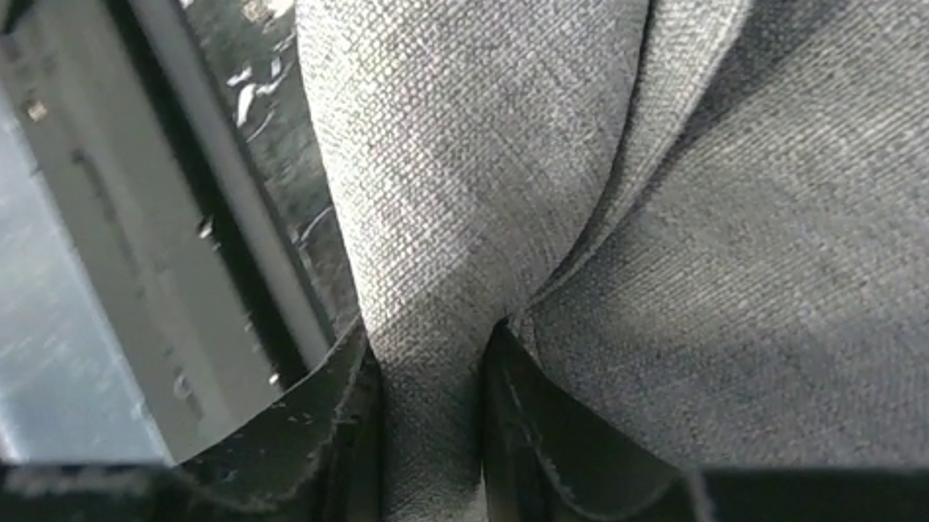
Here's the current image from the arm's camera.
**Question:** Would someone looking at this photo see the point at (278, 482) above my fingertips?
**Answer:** No.

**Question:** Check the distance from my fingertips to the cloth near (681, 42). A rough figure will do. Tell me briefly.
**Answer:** 3 inches from the fingertips.

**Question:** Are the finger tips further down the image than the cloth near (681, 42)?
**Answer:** Yes.

